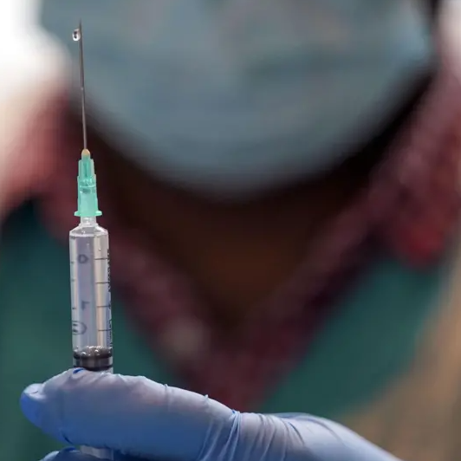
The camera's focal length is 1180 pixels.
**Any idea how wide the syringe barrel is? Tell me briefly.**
The real width of the syringe barrel is roughly 10mm.

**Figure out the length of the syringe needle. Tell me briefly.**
End to end, the syringe needle spans about 36mm.

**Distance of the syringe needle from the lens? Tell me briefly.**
The estimated depth of the syringe needle from the camera is 326mm.

